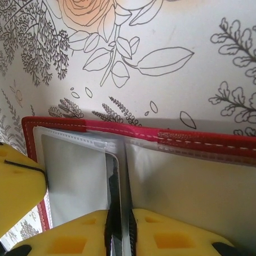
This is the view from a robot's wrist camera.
What's the camera depth reading for the holder near (x=206, y=141) (cm)?
Answer: 6.6 centimeters.
Is the holder near (x=206, y=141) leftward or rightward of the gripper?
Answer: Right.
Gripper-frame vertical error to the holder near (x=206, y=141) (cm)?
Answer: 4.2 centimeters up.
